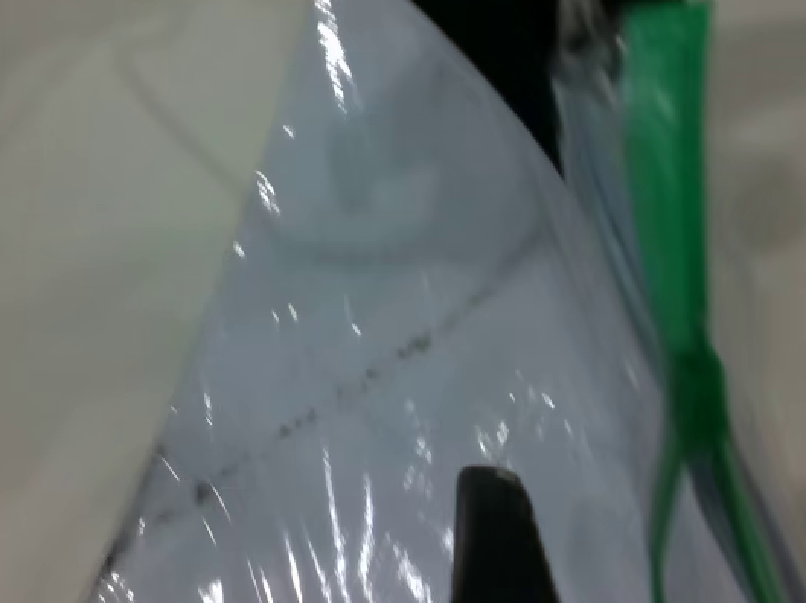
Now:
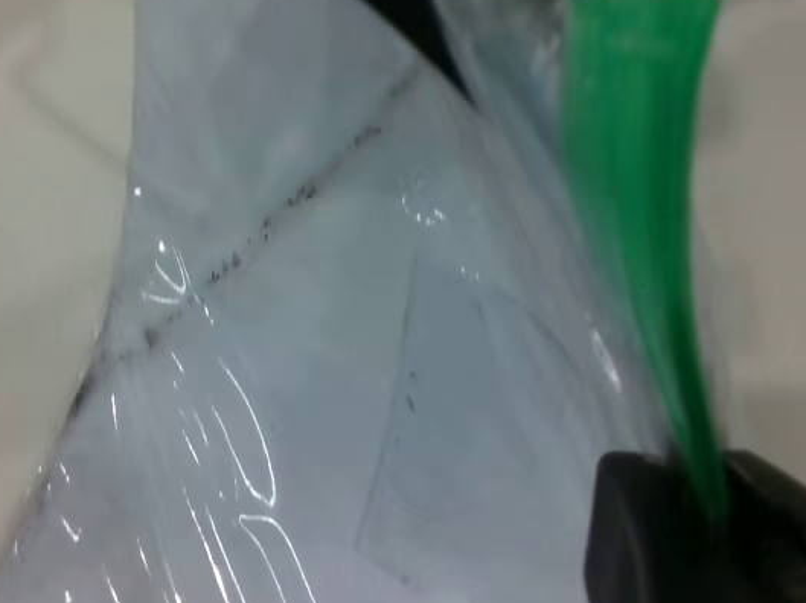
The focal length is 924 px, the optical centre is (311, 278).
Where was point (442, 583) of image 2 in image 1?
hidden
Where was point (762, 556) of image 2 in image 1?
on the gripper
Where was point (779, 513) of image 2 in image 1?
on the gripper
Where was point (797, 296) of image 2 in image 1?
out of view
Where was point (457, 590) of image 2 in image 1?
hidden
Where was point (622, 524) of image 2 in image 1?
on the gripper
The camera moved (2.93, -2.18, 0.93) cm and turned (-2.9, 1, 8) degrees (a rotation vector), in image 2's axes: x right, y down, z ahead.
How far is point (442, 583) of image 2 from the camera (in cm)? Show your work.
Match in image 1: hidden, so can't triangulate
Estimated depth ~ 25.9 cm
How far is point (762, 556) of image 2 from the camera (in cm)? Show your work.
Match in image 1: it moves with the camera, so can't triangulate
Estimated depth ~ 11.3 cm
